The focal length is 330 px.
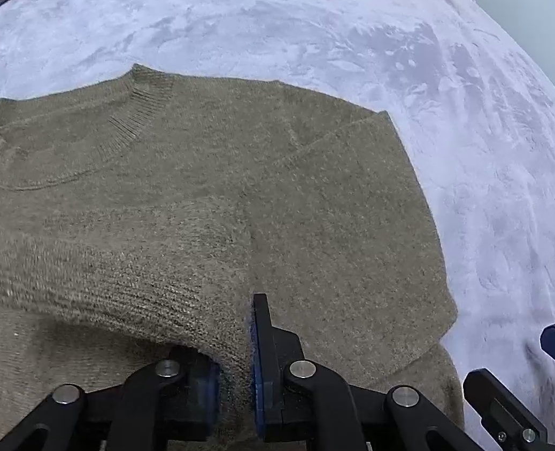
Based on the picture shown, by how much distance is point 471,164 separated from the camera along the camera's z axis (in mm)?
245

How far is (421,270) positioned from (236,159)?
0.412 ft

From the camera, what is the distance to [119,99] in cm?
20.4

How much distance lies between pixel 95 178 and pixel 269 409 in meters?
0.168

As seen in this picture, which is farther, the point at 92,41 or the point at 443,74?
the point at 443,74

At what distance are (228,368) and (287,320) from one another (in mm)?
76

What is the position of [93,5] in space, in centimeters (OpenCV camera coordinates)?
(-20.4, -25.7, 27.4)

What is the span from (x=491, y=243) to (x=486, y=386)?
12.8cm

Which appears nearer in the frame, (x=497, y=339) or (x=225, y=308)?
(x=225, y=308)

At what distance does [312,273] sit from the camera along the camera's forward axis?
0.557 feet

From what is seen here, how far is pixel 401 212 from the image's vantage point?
0.620ft

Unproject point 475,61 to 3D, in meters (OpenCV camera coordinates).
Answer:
(0.262, -0.206, 0.334)

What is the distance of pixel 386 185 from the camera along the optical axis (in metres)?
0.196

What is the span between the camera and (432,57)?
1.030ft

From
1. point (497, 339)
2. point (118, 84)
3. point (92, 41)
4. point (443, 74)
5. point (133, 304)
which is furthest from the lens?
point (443, 74)

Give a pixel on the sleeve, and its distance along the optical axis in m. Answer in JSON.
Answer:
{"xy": [97, 277], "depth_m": 0.086}

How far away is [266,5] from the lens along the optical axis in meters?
0.277

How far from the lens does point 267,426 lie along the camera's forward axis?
2.47 inches

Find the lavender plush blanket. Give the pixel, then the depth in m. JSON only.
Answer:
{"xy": [343, 37], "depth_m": 0.285}
